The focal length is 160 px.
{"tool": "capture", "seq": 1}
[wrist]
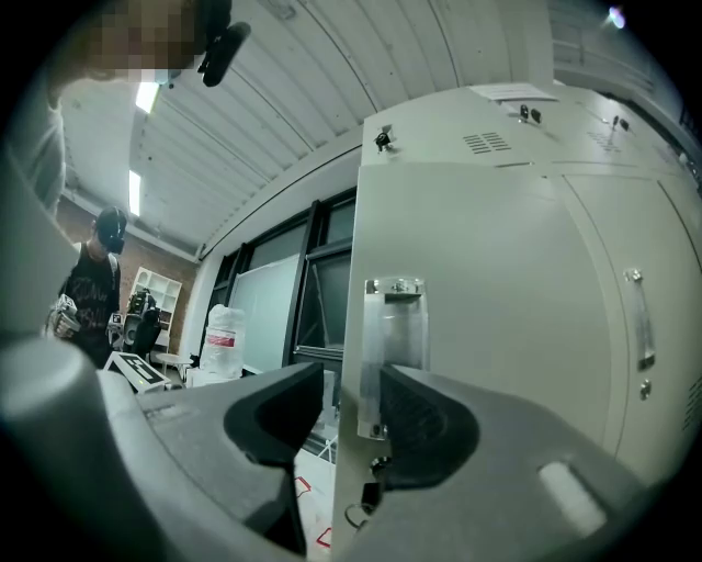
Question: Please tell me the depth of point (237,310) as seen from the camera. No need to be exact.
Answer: ~1.0 m

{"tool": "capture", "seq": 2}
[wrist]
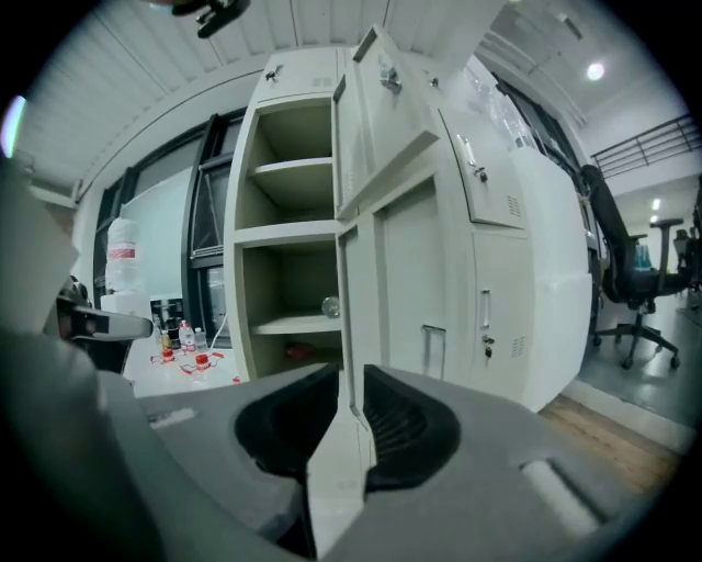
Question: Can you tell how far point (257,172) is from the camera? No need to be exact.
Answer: ~0.4 m

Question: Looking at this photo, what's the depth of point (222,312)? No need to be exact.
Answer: ~1.2 m

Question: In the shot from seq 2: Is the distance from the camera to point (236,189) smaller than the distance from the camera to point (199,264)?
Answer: yes

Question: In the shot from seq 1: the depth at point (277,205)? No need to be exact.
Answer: ~1.8 m

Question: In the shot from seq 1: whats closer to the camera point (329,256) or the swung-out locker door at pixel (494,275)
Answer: the swung-out locker door at pixel (494,275)

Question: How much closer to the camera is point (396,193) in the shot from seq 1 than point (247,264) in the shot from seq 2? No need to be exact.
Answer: 0.2 m

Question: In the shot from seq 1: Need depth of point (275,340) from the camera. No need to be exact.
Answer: ~1.4 m

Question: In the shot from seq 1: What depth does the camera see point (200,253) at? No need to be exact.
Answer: ~3.1 m

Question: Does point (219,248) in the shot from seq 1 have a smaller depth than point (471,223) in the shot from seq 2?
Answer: no

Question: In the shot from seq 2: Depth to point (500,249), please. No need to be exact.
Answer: ~0.4 m

